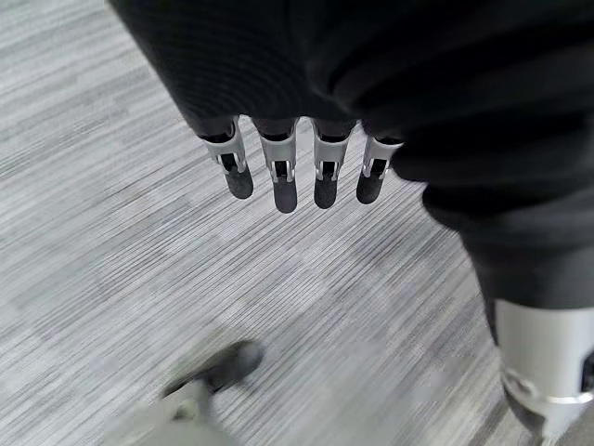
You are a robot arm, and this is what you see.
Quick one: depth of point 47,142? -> 515 millimetres
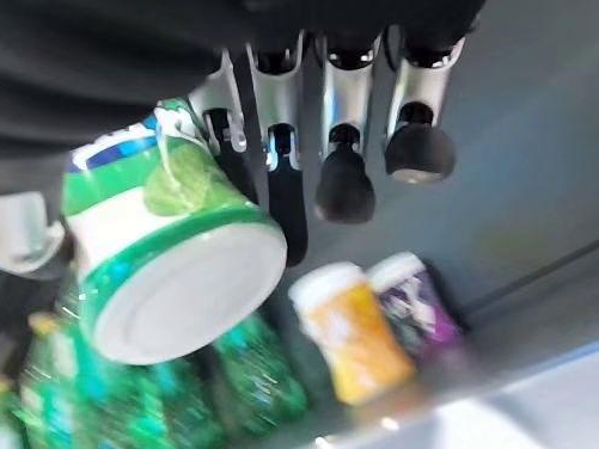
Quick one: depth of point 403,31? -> 89 millimetres
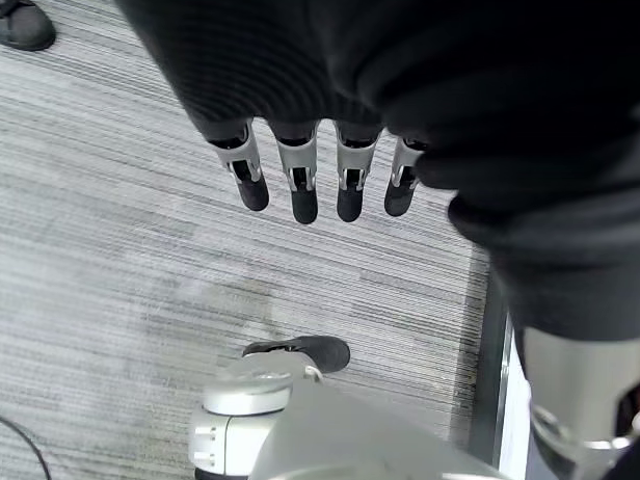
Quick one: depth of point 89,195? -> 499 millimetres
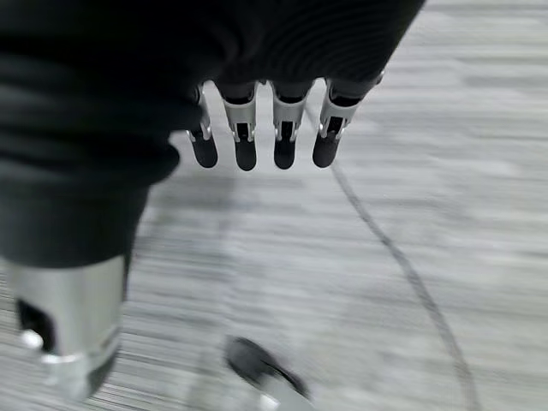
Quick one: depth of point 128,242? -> 80 millimetres
